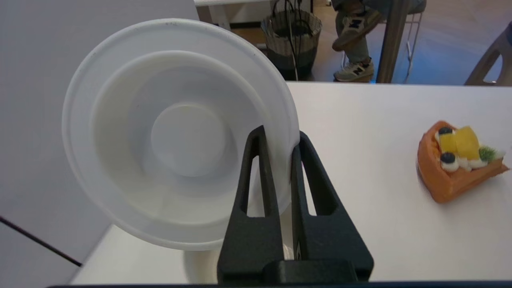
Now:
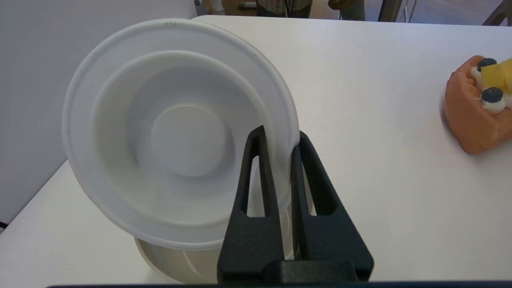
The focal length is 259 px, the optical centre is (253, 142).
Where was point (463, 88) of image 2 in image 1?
[428, 150]
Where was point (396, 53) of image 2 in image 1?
[382, 111]
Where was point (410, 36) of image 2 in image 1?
[395, 95]
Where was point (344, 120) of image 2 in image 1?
[338, 172]
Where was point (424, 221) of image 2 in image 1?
[401, 258]
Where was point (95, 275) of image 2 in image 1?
out of view
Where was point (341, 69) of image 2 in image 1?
[337, 126]
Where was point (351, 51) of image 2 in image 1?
[345, 110]
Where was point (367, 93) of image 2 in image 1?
[358, 148]
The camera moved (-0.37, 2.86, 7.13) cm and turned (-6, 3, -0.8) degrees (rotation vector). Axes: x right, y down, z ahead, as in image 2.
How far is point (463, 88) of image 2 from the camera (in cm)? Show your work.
Match in image 1: (428, 150)
Lens distortion: small
Without the rotation = (428, 150) rotated by (6, -3, 0.8) degrees = (409, 125)
Parallax in x = 409 - 463 = -54 px
Pixels from centre = 409 - 253 = 156 px
Depth = (focal length × move right - pixels from centre × move ahead) / parallax = (259 × (-0.37) - 156 × 7.13) / (-54) = (-95.83 - 1112.28) / (-54) = -1208.11 / (-54) = 22.4 cm
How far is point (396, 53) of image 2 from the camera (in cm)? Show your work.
Match in image 1: (382, 111)
Lens distortion: small
Without the rotation = (382, 111) rotated by (6, -3, 0.8) degrees = (368, 86)
Parallax in y = 86 - 53 = 33 px
Pixels from centre = 86 - 142 = -56 px
Depth = (focal length × move down - pixels from centre × move ahead) / parallax = (259 × 2.86 - (-56) × 7.13) / 33 = (740.74 - (-399.28)) / 33 = 1140.02 / 33 = 34.5 cm
